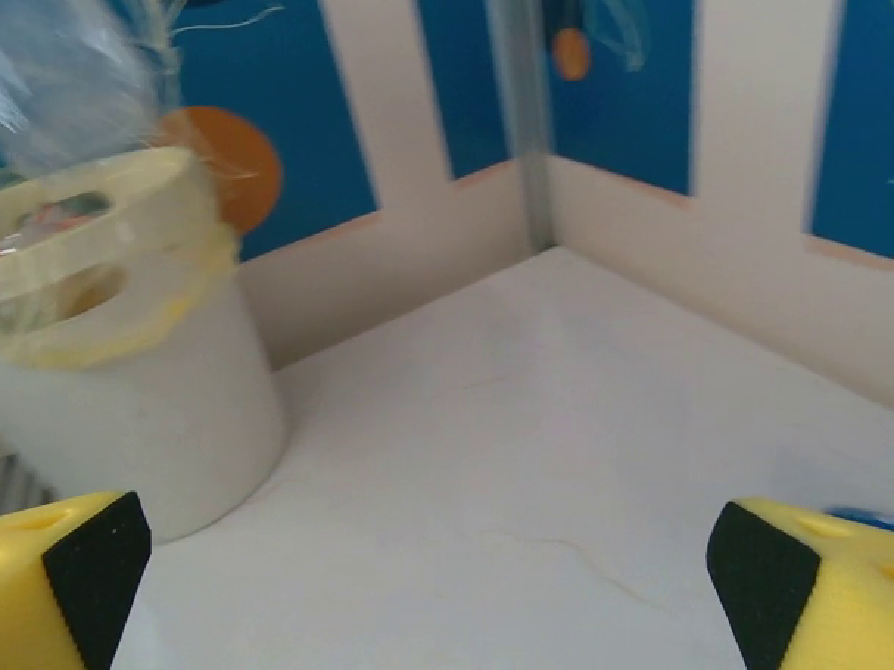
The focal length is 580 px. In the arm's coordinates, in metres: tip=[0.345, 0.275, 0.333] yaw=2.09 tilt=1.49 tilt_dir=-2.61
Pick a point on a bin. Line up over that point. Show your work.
Bin: pixel (139, 390)
Going straight down, the gripper lands: below the picture
Gap right in the picture ≈ -0.260 m
Gap up in the picture ≈ 0.288 m
Picture right, in the arm's axes = (cos(yaw), sin(yaw)) = (cos(2.09), sin(2.09)) = (-0.496, 0.868)
Picture up, in the arm's axes = (-sin(yaw), cos(yaw)) = (-0.868, -0.496)
Move = gap right × picture right + gap up × picture up = -0.260 × (-0.496, 0.868) + 0.288 × (-0.868, -0.496) = (-0.121, -0.369) m
New position = tip + move = (0.345, 0.275) + (-0.121, -0.369) = (0.224, -0.094) m
Distance to move = √((-0.121)² + (-0.369)²) = 0.388 m
Lined up to begin with (within 0.02 m)? 0.388 ≥ 0.02, so no
